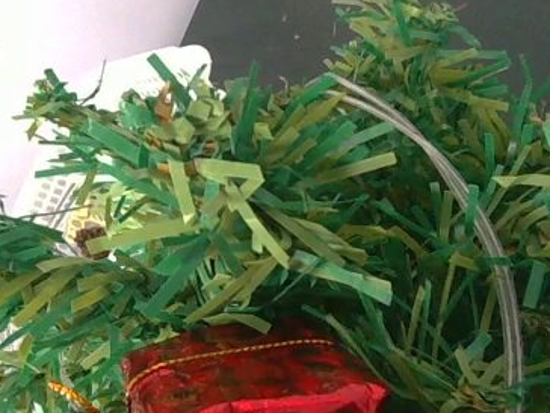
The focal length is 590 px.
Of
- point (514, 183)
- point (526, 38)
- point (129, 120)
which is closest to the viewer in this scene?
point (129, 120)

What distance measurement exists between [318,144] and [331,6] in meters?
0.50

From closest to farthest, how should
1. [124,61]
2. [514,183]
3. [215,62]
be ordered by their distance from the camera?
[514,183] → [124,61] → [215,62]

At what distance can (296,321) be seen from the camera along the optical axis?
0.327 ft

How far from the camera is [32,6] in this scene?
667mm

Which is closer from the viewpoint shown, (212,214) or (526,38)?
(212,214)

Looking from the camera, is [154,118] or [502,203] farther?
[502,203]

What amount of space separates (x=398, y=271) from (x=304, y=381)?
2.9cm

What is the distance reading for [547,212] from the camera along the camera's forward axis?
9.5cm

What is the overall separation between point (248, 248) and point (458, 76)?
0.07m

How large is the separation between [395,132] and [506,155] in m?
0.02

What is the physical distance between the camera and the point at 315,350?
0.09m

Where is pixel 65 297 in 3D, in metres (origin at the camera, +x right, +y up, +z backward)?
(-0.033, -0.014, -0.091)

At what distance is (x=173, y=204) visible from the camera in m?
0.08

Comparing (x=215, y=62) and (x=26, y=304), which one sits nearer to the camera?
(x=26, y=304)

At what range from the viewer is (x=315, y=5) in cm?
57.8

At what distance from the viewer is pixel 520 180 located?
0.10 meters

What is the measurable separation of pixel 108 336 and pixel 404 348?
0.161 feet

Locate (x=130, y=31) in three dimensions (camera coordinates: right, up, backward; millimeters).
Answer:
(-186, 224, -754)

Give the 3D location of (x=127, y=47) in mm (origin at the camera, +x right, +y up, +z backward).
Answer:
(-189, 203, -753)

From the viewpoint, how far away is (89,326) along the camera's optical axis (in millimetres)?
96

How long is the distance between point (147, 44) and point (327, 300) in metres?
0.73

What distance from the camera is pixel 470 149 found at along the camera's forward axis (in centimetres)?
11.3
